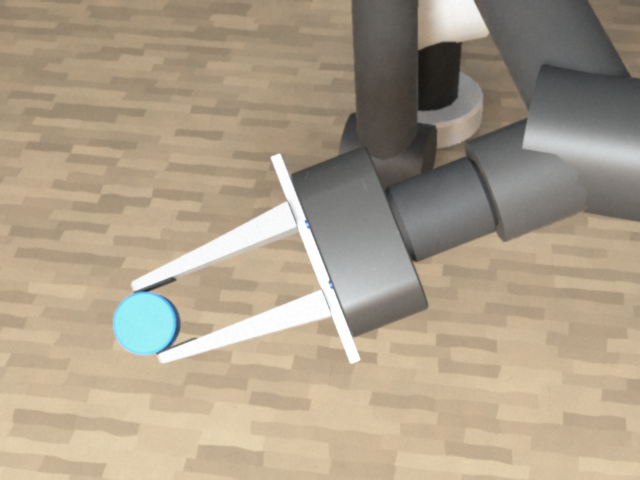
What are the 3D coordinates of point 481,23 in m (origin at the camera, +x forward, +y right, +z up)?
(1.374, 0.172, 0.230)

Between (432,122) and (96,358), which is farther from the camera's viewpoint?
(432,122)

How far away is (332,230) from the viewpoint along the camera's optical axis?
67.3cm

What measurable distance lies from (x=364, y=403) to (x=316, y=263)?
1.533 ft

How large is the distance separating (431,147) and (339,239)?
59.1 cm

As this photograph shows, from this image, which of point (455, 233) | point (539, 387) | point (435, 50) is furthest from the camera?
point (435, 50)

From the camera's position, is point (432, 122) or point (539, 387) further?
point (432, 122)

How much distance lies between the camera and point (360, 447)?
1094mm

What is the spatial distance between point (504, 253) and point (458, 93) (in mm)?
247

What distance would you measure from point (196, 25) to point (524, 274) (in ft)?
2.01

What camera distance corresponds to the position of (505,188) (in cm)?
66.4

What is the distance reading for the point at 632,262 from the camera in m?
1.28

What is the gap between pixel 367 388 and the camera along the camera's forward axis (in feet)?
3.77

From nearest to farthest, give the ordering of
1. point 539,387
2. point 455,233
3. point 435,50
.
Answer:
point 455,233 < point 539,387 < point 435,50

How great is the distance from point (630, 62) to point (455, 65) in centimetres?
28.5

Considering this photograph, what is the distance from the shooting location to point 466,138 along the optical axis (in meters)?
1.45

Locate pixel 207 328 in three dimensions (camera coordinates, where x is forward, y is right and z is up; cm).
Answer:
(121.0, -10.5, -8.3)

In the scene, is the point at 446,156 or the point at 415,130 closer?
the point at 415,130

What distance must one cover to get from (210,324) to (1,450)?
22.9cm

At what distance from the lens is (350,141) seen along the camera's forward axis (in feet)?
4.03

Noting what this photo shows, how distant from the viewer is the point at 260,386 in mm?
1151

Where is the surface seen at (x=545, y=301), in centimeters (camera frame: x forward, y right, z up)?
(123.8, 21.6, -5.9)

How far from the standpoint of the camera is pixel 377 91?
116.0 centimetres
